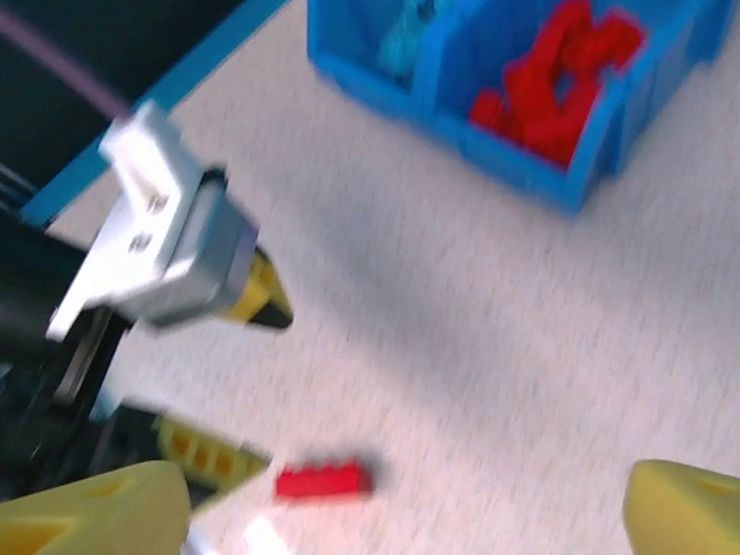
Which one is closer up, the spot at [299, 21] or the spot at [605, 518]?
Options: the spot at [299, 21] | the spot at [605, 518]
the spot at [605, 518]
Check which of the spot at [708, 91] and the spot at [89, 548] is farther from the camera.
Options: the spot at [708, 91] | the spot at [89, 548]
the spot at [708, 91]
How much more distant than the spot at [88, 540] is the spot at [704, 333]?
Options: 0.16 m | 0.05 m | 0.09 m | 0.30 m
0.30 m
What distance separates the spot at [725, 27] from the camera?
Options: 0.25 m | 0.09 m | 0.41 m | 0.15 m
0.41 m
